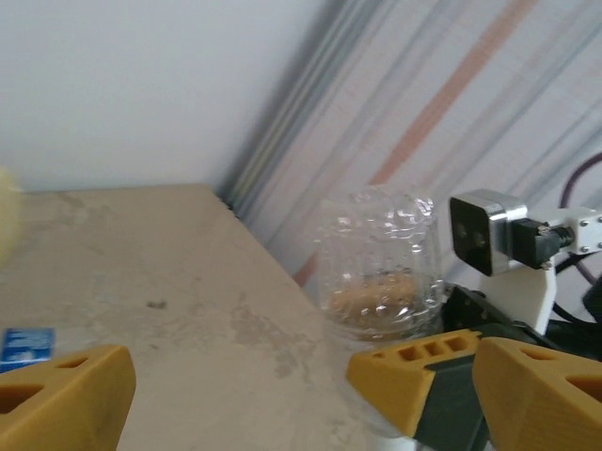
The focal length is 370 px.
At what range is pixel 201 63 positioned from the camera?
654 mm

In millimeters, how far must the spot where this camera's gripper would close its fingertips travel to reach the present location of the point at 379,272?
97

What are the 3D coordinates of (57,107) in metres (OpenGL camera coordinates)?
(-0.351, 0.170, -0.532)

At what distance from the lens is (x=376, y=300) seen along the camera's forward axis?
18.6 centimetres

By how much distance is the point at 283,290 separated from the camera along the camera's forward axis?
75.5 cm

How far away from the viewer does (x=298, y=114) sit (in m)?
0.827

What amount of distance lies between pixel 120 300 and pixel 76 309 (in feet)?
0.197

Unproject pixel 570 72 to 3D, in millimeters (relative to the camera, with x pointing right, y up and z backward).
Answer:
(430, 237, -571)

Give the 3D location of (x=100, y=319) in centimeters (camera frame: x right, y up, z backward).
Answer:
(-26.4, -13.0, -48.7)

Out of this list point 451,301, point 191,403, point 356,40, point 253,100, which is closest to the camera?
point 451,301

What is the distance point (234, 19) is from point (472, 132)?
0.467m

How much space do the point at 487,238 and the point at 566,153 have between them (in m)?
0.524

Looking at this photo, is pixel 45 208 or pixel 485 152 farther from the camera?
pixel 485 152

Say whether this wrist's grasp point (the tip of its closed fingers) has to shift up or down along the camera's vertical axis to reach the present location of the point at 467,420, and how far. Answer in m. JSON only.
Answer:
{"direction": "down", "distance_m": 0.059}

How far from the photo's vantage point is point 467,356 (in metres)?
0.168

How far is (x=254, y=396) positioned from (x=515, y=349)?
51.1 centimetres

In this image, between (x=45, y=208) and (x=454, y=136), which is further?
(x=454, y=136)

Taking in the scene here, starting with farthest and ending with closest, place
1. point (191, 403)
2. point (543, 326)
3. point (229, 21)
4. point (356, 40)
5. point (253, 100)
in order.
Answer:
point (253, 100) > point (356, 40) > point (229, 21) > point (191, 403) > point (543, 326)

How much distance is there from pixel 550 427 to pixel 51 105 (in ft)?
2.111

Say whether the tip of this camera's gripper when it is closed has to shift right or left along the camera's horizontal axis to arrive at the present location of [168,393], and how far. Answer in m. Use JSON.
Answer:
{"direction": "left", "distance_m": 0.164}

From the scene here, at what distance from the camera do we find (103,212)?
0.641 meters

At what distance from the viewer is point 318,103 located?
800mm

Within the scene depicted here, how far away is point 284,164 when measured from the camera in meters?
0.865

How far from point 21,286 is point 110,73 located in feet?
1.075

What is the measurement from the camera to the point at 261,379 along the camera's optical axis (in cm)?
55.8

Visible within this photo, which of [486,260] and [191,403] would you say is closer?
[486,260]

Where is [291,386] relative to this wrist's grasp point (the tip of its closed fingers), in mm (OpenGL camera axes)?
(-10, -225, -484)
